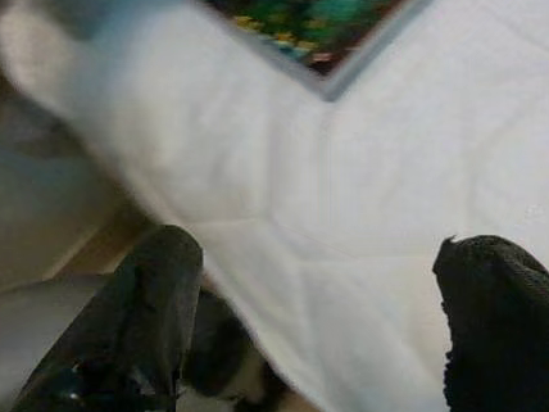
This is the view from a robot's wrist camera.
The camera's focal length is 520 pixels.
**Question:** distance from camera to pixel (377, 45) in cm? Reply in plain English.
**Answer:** It's about 25.6cm away.

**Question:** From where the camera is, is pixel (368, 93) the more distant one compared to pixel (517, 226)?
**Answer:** yes

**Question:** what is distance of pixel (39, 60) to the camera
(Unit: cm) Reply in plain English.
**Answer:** That's 36.3cm.

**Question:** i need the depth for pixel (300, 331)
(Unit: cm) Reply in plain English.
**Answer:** Estimated at 26.1cm.

